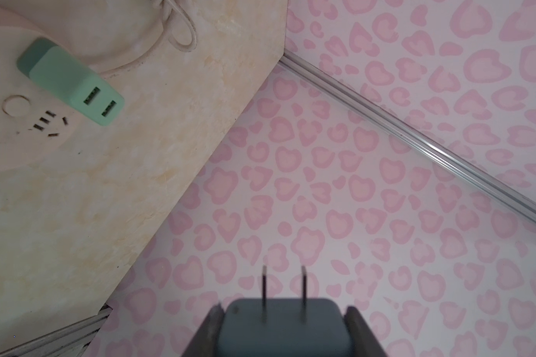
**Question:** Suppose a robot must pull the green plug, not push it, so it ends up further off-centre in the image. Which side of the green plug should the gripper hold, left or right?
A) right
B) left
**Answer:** B

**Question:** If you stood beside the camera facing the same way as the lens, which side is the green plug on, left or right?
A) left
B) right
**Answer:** A

